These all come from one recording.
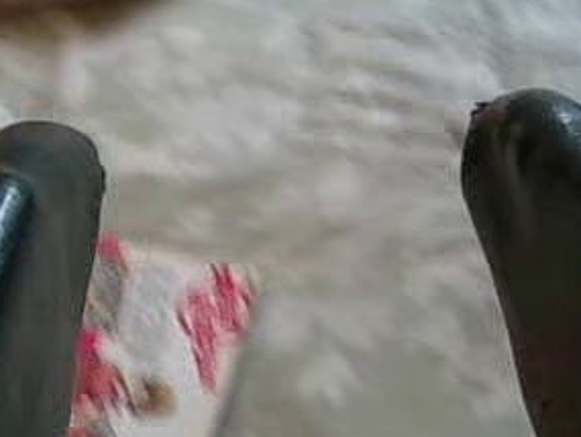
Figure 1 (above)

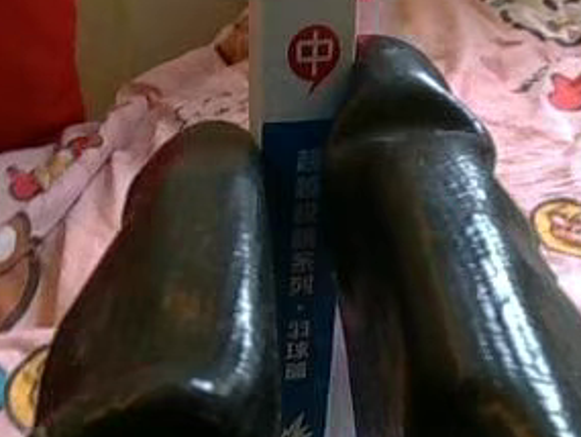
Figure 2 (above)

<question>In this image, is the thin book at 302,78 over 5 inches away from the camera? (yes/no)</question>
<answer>no</answer>
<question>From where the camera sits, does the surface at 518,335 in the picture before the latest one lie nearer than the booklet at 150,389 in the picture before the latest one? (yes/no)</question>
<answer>yes</answer>
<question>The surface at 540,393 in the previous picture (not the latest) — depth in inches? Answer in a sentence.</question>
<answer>In camera coordinates, the surface at 540,393 in the previous picture (not the latest) has a depth of 3.3 inches.</answer>
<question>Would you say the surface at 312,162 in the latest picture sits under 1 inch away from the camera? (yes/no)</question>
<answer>no</answer>
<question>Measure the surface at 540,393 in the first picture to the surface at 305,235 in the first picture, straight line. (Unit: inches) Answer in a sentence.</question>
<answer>From the surface at 540,393 in the first picture to the surface at 305,235 in the first picture it is 15.0 inches.</answer>
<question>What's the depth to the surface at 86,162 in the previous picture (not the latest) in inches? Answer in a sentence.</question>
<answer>The image puts the surface at 86,162 in the previous picture (not the latest) at a depth of 3.5 inches.</answer>
